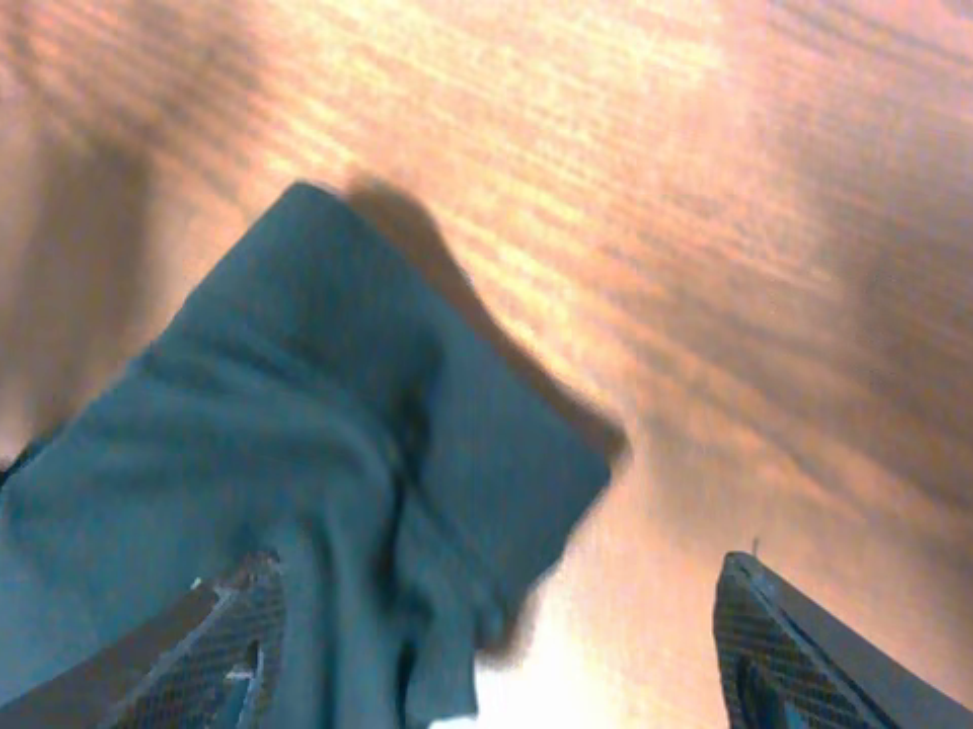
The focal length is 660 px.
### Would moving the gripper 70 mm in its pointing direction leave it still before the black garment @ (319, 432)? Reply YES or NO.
YES

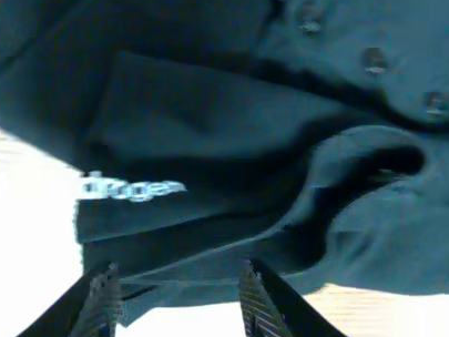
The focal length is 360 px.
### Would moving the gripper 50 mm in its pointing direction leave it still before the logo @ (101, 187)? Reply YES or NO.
NO

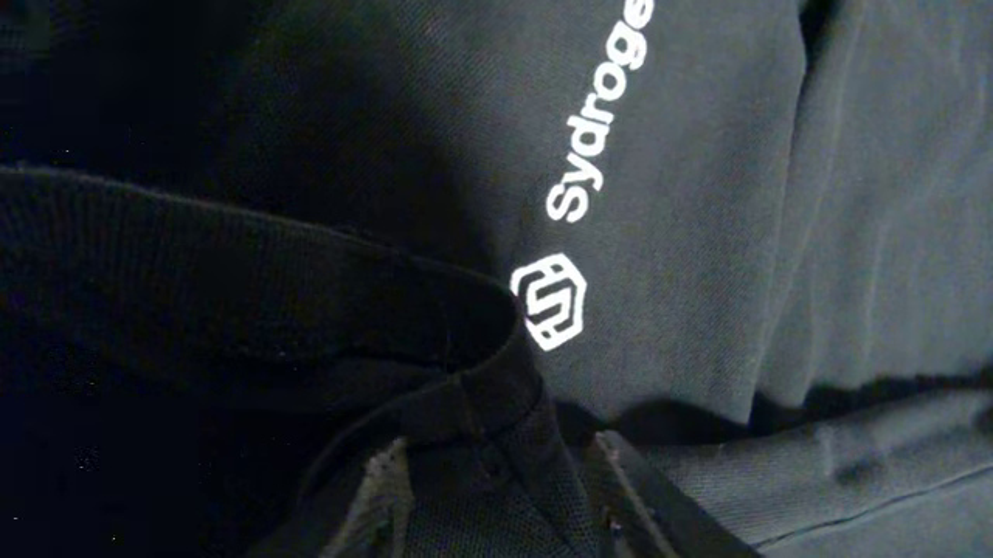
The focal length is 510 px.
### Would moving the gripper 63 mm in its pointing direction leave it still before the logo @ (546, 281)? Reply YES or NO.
NO

